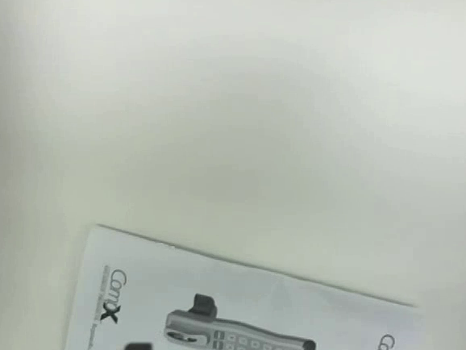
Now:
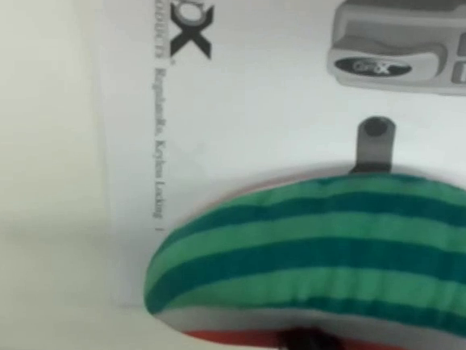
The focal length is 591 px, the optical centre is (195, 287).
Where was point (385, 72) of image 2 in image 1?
[186, 339]
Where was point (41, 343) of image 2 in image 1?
out of view
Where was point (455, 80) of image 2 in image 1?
[214, 347]
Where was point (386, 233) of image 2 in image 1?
out of view
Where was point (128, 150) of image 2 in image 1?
out of view
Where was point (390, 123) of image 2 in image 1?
out of view
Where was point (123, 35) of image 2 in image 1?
[81, 309]
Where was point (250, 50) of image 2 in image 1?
[133, 323]
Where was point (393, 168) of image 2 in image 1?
out of view
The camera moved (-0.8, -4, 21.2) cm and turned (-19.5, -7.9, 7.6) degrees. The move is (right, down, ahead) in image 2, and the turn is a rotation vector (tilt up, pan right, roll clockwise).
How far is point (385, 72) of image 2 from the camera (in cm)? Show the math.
In image 1: (186, 339)
Lens distortion: small
With the camera's turn undone = (186, 339) rotated by (19.5, 7.9, -7.6) degrees = (263, 129)
Disparity in x = 263 - 385 = -122 px
Pixels from centre = 263 - 195 = 68 px
Depth = (focal length · move right - pixels from centre · move ahead) / disparity = (591 · (-0.8) - 68 · 21.2) / (-122) = (-472.8 - 1441.6) / (-122) = -1914.4 / (-122) = 15.7 cm
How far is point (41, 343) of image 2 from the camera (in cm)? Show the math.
In image 1: out of view, so can't triangulate
Depth ≈ 23.7 cm
